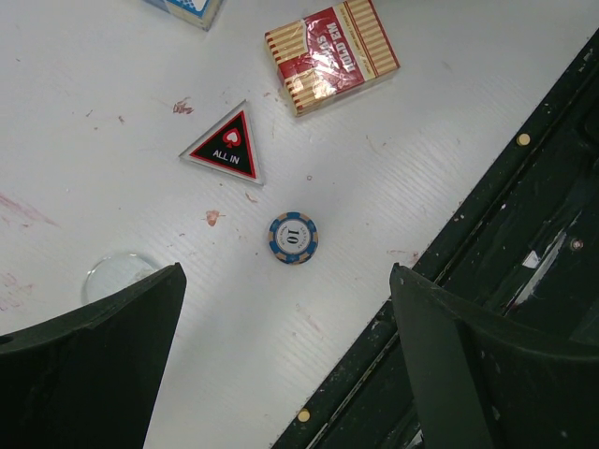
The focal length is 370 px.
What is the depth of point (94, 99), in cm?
28.8
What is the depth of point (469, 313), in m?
0.092
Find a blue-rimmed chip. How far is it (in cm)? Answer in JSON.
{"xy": [292, 233], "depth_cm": 30.0}
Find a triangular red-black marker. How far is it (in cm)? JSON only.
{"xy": [226, 149], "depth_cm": 29.2}
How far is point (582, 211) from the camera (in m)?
0.325
